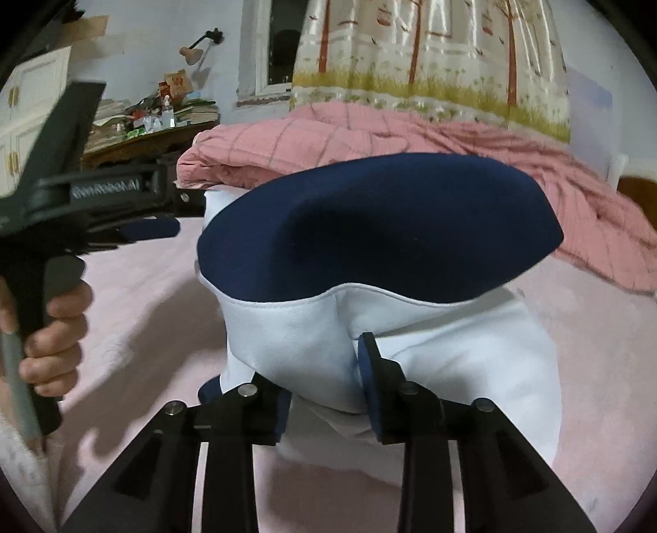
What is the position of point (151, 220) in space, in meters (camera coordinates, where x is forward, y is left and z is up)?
(0.177, 0.152, 0.049)

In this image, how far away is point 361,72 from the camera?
0.829m

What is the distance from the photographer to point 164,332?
8.71 inches

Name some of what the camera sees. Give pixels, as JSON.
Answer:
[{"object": "white-and-navy garment", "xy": [370, 287]}]

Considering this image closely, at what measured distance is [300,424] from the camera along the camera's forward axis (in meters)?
0.161

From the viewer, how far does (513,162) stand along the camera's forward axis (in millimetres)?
534

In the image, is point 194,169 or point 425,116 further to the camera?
point 425,116

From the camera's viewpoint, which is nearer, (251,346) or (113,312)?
(251,346)

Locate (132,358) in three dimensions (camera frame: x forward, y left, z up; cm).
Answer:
(18.7, 19.4, -8.2)

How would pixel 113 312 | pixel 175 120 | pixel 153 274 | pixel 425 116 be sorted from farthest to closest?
1. pixel 175 120
2. pixel 425 116
3. pixel 153 274
4. pixel 113 312

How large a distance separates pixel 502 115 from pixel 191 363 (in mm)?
1318

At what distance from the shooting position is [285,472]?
0.131 m

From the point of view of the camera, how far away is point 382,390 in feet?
0.258

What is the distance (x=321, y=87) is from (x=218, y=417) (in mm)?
1246

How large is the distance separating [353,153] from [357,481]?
63.0 cm

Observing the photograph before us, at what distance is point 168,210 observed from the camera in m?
0.108

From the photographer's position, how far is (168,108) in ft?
3.047

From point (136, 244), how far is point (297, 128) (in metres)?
0.461
